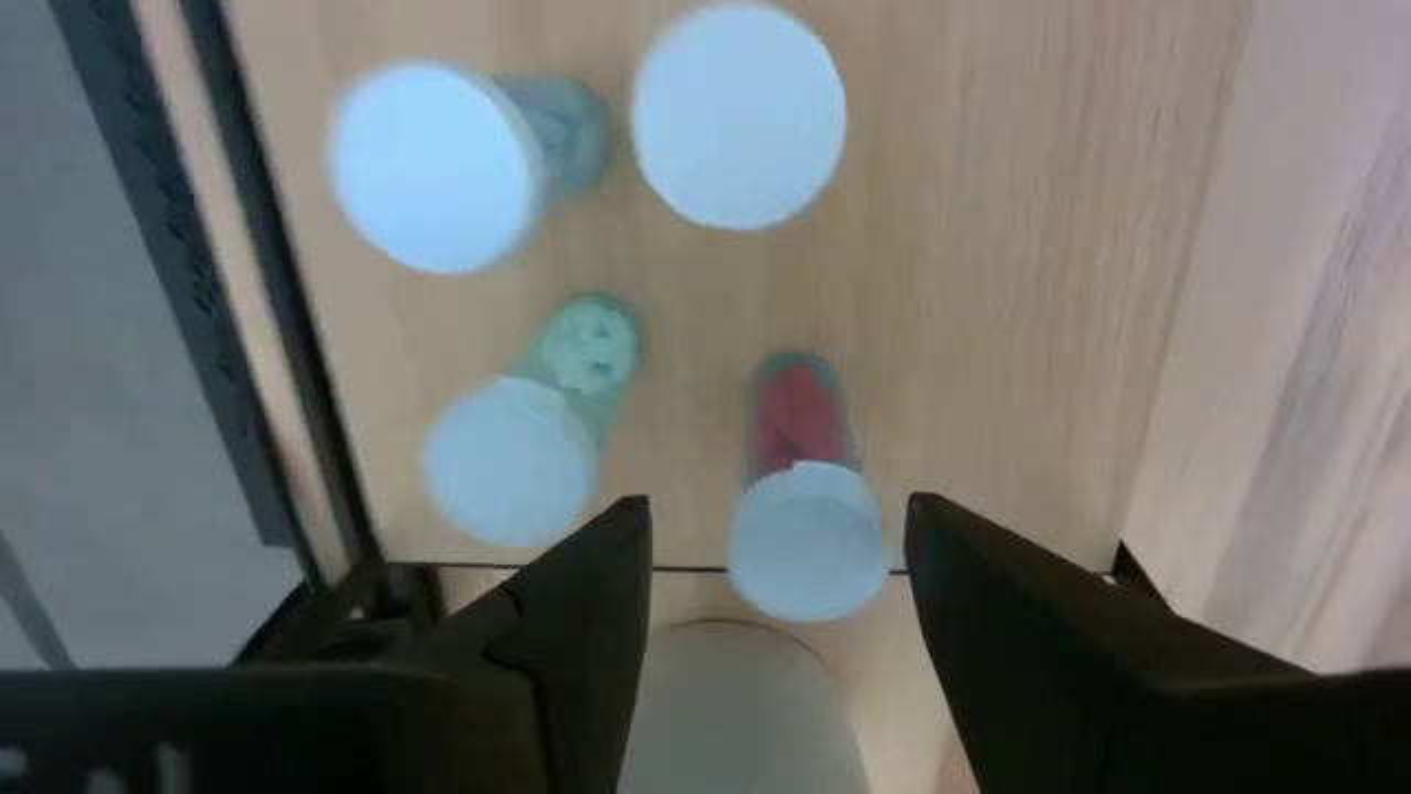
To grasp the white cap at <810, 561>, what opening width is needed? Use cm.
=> Somewhere near 2.4 cm.
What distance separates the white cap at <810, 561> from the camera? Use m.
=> Somewhere near 0.115 m.
